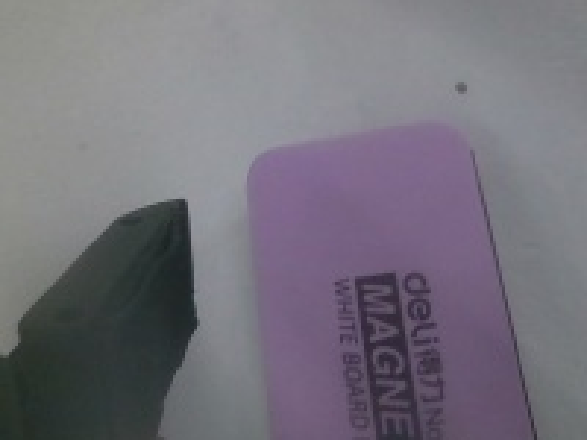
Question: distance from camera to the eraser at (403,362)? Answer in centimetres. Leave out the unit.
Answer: 12.6

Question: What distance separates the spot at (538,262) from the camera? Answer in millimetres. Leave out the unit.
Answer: 155

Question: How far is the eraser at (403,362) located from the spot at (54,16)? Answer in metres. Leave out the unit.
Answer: 0.149

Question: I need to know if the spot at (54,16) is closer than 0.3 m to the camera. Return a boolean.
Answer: True

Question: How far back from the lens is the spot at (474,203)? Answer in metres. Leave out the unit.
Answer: 0.133

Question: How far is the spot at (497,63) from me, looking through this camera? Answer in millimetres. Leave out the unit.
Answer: 172

